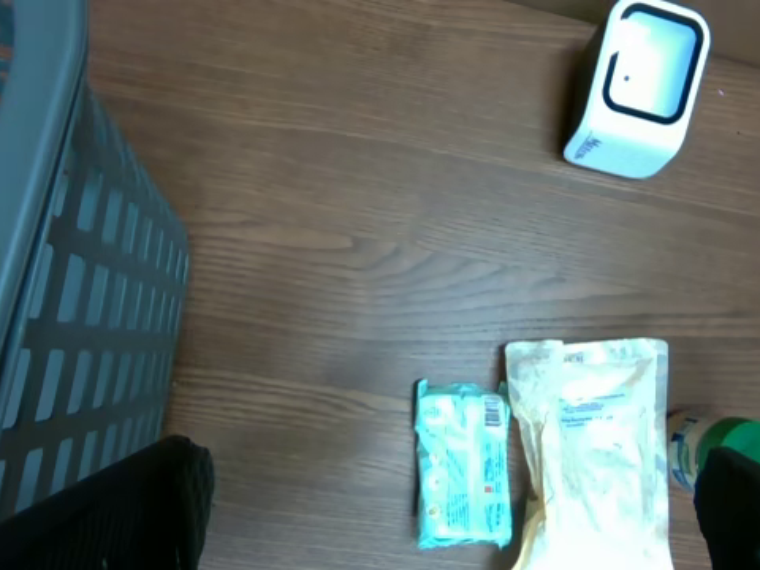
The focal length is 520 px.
(1) To keep a napkin apart from the white barcode scanner at pixel (x=646, y=49), which side of the photo, left or right, should it be placed on?
Solution: left
(2) Tapping the teal packet at pixel (x=464, y=412) on its right side as the camera sees it: will that move the teal packet at pixel (x=464, y=412) away from the white barcode scanner at pixel (x=646, y=49)?
Solution: yes
(3) If the robot collected items in top-down order as shown in the photo, which of the white barcode scanner at pixel (x=646, y=49) or the teal packet at pixel (x=464, y=412) would be collected later?
Solution: the teal packet
